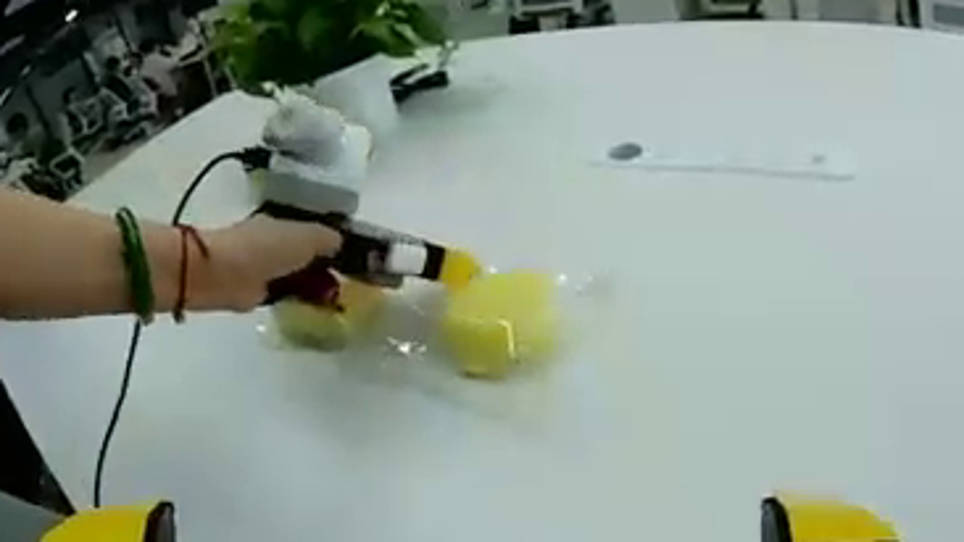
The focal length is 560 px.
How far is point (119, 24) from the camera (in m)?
4.479
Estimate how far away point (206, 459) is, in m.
0.381
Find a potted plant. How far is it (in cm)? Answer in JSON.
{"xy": [314, 24], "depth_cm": 65.5}
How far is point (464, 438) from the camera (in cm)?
33.9
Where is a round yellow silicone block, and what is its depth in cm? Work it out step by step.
Pixel: (501, 319)
Endpoints: (443, 324), (557, 324)
Span in the image = 557 - 443 = 114 px
Actual span: about 7.6 cm
Depth = focal length * actual span / span in the image = 560 * 7.6 / 114 = 37.3 cm
